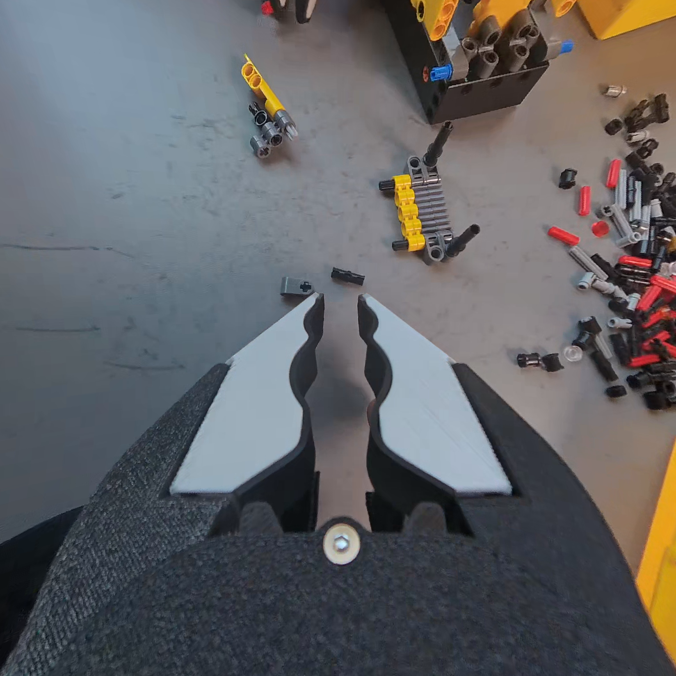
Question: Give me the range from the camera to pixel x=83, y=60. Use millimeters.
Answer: 162 millimeters.

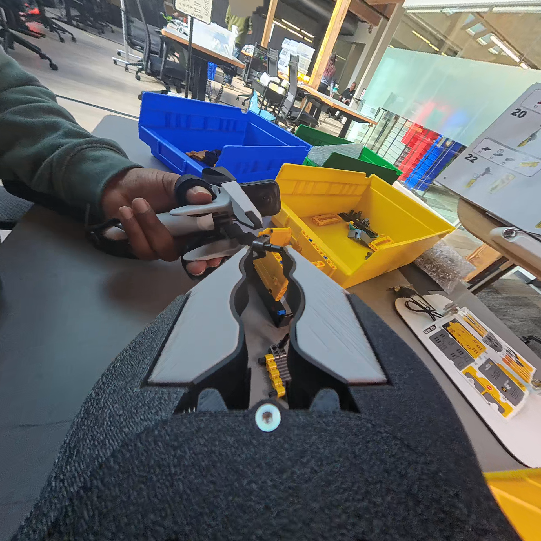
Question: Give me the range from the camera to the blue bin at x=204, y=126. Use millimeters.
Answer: 515 millimeters.

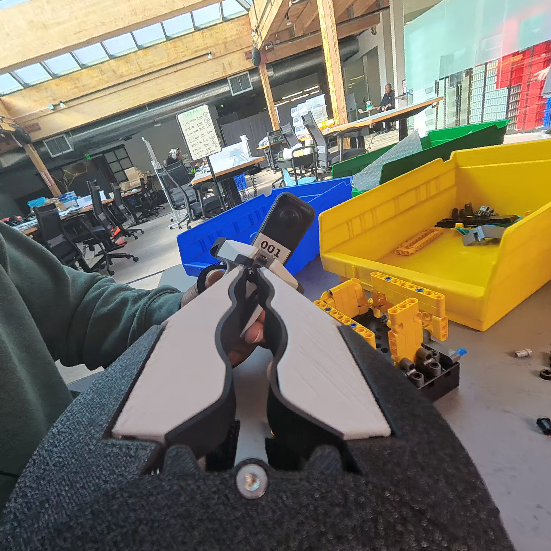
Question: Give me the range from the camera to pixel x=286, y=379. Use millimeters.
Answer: 75 millimeters.

